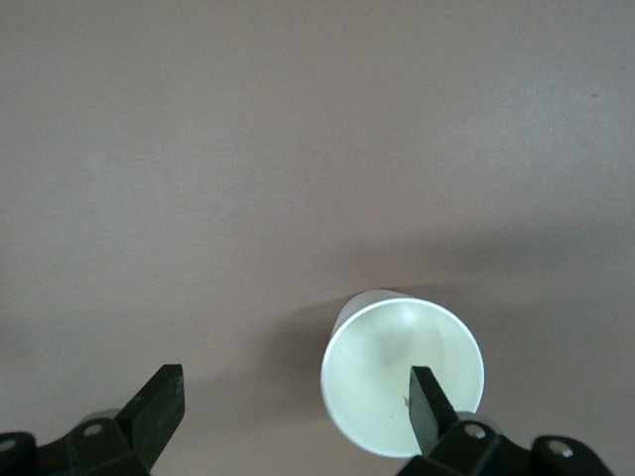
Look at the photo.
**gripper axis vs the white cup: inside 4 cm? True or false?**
False.

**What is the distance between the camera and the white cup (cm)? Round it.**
It's roughly 26 cm from the lens.

